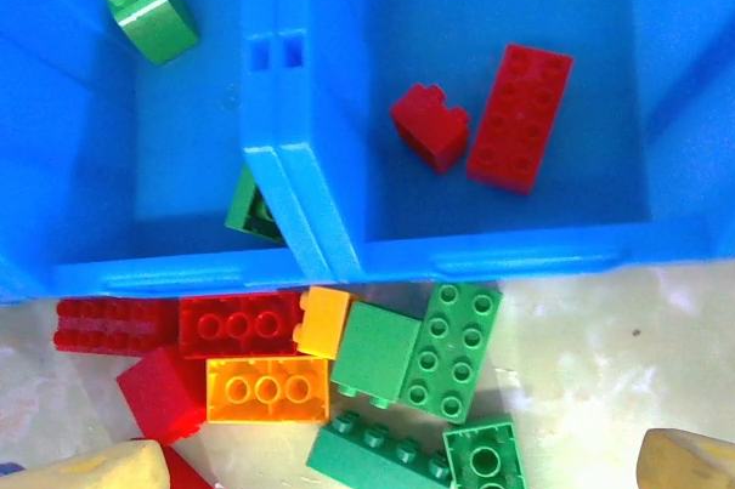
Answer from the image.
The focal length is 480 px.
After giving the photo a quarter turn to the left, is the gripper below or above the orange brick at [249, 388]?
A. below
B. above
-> B.
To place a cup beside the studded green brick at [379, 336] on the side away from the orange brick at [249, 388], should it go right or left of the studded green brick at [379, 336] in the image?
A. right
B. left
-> A.
